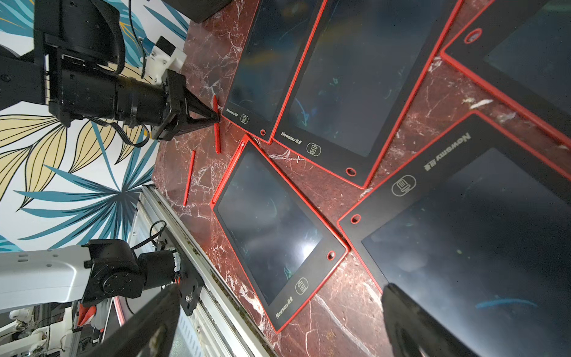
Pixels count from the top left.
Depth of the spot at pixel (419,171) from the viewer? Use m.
That's 0.179 m.
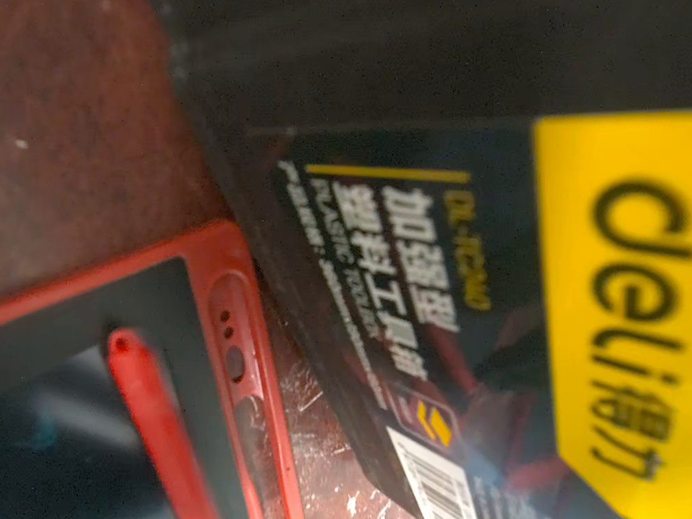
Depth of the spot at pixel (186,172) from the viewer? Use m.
That's 0.089 m.
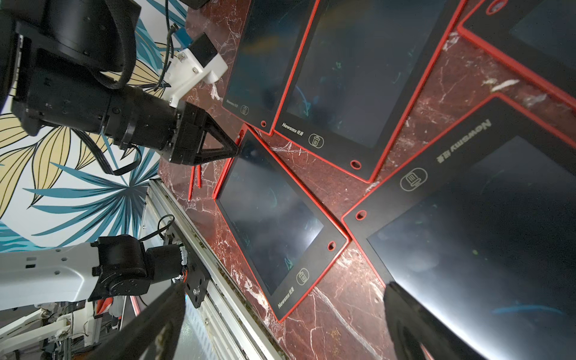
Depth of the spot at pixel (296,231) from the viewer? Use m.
That's 0.240 m.
